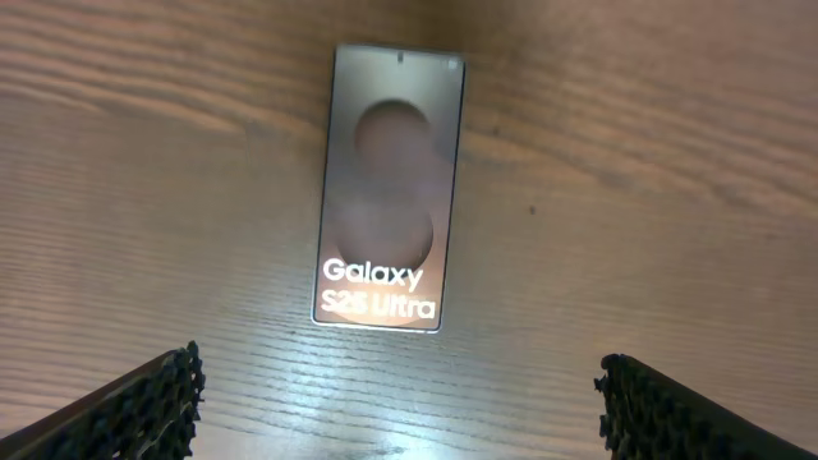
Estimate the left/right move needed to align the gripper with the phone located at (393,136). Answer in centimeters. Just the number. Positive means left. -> 1.1
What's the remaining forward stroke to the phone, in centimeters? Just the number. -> 17.3
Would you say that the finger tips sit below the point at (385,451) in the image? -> no
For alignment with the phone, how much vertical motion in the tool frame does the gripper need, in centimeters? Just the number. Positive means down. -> -1.4
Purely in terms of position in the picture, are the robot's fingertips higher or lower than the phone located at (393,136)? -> lower
